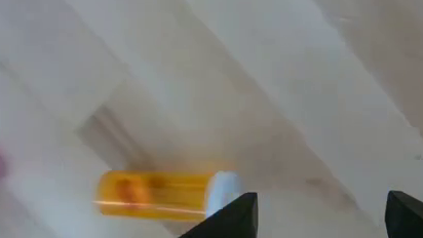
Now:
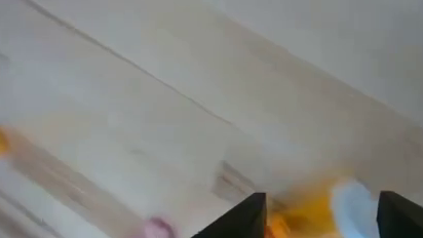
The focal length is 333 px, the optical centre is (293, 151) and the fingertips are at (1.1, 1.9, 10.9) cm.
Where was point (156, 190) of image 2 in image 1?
[6, 116]
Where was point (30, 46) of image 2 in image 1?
out of view
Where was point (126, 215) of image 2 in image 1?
out of view
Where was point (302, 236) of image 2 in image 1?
[162, 201]
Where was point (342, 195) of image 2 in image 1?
[221, 178]
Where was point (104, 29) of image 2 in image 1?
out of view
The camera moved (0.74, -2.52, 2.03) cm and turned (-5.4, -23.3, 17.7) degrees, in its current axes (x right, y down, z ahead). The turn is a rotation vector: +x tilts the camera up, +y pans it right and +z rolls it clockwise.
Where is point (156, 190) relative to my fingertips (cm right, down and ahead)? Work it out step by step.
Match in image 1: (6, 116)
Lens distortion: small
Corrected for the turn = (6, 116) rotated by (5.4, 23.3, -17.7) degrees = (184, 148)
Disparity in y = 148 - 190 = -42 px
Pixels from centre = 148 - 151 = -3 px
Depth = (focal length * move down - pixels from centre * move ahead) / disparity = (333 * (-2.52) - (-3) * 2.03) / (-42) = (-839.16 - (-6.09)) / (-42) = -833.07 / (-42) = 19.8 cm
Right of the camera = (x - centre x) * depth / focal length = (156 - 293) * 19.8 / 333 = -8.1 cm
Down from the camera = (y - centre y) * depth / focal length = (190 - 151) * 19.8 / 333 = 2.3 cm
Offset = (right, down, depth) - fingertips = (-8.1, 2.3, 19.8) - (1.1, 1.9, 10.9) = (-9.2, 0.4, 8.9) cm
Would closing now pinch that exact spot? no
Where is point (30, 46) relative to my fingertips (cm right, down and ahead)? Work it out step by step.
Match in image 1: out of view, so can't triangulate
Depth by eye: about 18.4 cm
Right of the camera: about -14.7 cm
Down from the camera: about -5.9 cm
Offset = (right, down, depth) - fingertips = (-14.7, -5.9, 18.4) - (1.1, 1.9, 10.9) = (-15.8, -7.8, 7.5) cm
Would closing now pinch that exact spot? no
